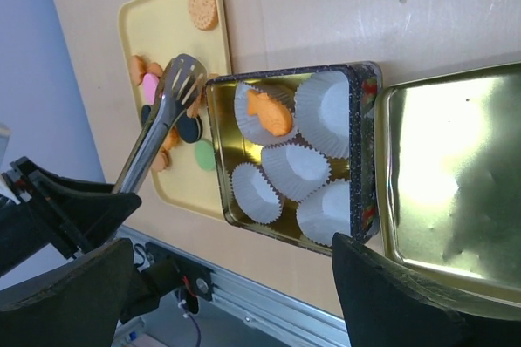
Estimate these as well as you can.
(1) In screen terms, is the yellow tray @ (157,30) up or down from the orange fish-shaped cookie @ (275,117)?
Solution: Up.
(2) Is the round tan cookie @ (202,4) to the left of the robot's fingers? Yes or no?
Solution: Yes.
(3) If the robot picked up the yellow tray @ (157,30), which horizontal direction would it need to carry it to reach the gold tin @ (448,131)?
Solution: Right.
(4) Which horizontal direction in the frame leads the orange fish-shaped cookie @ (275,117) to the gold tin @ (448,131)?
Solution: Right.
(5) As seen in the frame, should the round tan cookie @ (202,4) be carried up or down to reach the orange fish-shaped cookie @ (275,117)?
Solution: Down.
